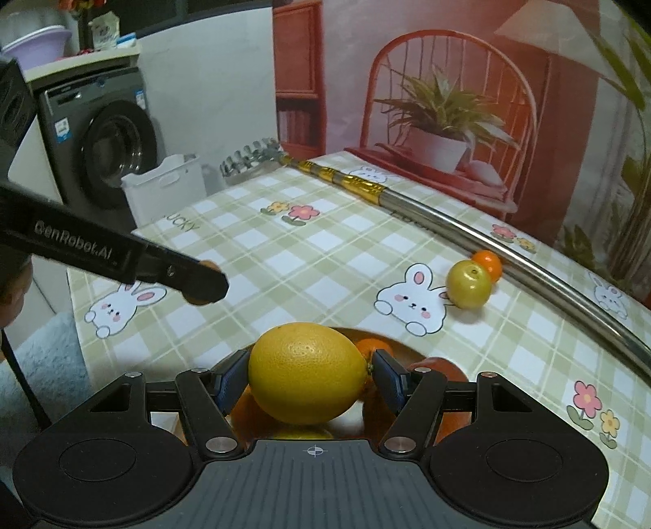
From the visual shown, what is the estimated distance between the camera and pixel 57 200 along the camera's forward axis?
0.828 metres

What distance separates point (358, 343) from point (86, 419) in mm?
186

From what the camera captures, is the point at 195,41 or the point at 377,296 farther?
the point at 195,41

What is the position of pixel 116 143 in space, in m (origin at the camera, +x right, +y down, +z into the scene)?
(-0.914, -0.665, 1.096)

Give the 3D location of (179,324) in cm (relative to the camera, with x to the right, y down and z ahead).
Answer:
(-12.6, 3.8, 27.0)

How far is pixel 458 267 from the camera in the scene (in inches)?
10.65

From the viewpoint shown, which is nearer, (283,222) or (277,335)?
(277,335)

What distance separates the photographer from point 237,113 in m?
1.207

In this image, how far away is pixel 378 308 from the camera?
0.933ft

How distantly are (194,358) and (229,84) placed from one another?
1.339m

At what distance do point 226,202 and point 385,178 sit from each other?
0.949ft

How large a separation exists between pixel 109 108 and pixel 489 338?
143.3cm

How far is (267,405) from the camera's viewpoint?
0.128 meters

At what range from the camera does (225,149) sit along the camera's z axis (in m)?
1.320

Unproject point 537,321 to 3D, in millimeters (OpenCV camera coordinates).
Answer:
(242, 39, 262)

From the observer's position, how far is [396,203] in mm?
406

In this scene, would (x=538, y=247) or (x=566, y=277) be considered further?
(x=538, y=247)

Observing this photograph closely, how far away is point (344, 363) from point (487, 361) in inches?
7.01

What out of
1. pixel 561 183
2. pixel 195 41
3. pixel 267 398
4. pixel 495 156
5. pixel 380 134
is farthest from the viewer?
pixel 195 41

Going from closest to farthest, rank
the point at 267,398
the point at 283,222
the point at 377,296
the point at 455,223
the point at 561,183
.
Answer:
1. the point at 267,398
2. the point at 377,296
3. the point at 455,223
4. the point at 283,222
5. the point at 561,183

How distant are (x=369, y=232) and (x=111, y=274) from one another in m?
0.324

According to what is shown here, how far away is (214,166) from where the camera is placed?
137.6 centimetres

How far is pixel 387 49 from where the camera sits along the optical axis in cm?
53.5
